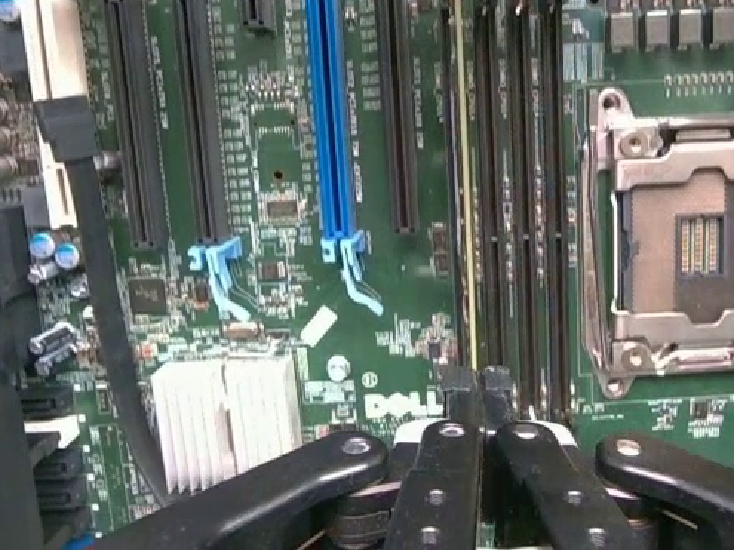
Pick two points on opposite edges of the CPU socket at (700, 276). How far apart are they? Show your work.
Real size ≈ 8.4 cm
Opposite edges: (695, 116), (704, 371)
Size in pixels = √((704 − 695)² + (371 − 116)²) = 255 px
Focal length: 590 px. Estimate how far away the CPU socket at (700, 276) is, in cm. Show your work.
Distance from the camera = focal length × real size / size in pixels = 590 × 8.4 / 255 = 19.4 cm
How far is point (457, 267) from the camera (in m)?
0.19
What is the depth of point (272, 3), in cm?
17.7
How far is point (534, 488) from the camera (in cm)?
8.7
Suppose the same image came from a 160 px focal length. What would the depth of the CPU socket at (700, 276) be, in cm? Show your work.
Distance from the camera = focal length × real size / size in pixels = 160 × 8.4 / 255 = 5.3 cm
